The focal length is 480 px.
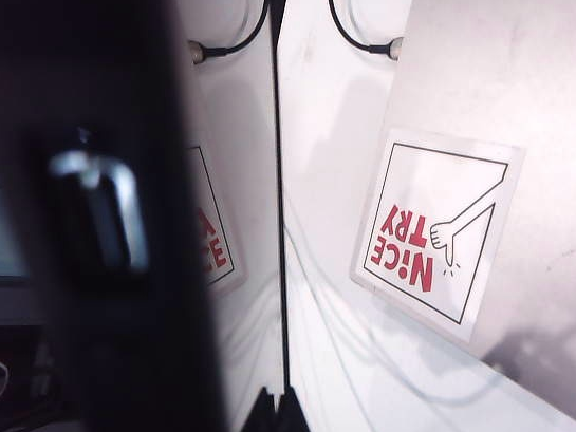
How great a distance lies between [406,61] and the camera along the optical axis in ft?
0.884

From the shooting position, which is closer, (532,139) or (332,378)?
(532,139)

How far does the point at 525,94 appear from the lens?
202 millimetres

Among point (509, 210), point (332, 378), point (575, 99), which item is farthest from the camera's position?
point (332, 378)

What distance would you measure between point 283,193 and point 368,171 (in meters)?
0.114

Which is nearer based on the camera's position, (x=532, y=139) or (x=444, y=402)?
(x=532, y=139)

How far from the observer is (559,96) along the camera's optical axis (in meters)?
0.189

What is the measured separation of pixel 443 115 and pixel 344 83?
0.128m

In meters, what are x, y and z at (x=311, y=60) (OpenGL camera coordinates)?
(0.019, 0.128, -0.399)

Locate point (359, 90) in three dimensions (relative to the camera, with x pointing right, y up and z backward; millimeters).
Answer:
(51, 88, -337)

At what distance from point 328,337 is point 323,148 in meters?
0.142

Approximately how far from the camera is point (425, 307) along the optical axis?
24.2 centimetres

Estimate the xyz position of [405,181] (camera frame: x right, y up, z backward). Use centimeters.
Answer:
(6.5, 1.9, -26.2)

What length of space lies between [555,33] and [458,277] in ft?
0.367

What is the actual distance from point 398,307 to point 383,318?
34 millimetres

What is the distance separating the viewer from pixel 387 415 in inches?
11.01

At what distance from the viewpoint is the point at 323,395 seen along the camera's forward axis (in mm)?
337

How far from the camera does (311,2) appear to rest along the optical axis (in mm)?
408

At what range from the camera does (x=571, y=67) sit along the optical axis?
186 mm

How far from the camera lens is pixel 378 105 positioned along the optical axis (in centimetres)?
31.7

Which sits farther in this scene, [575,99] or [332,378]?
[332,378]

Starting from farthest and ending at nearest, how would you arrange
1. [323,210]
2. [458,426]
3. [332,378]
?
[323,210] → [332,378] → [458,426]

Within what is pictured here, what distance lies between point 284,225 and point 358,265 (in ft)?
0.422
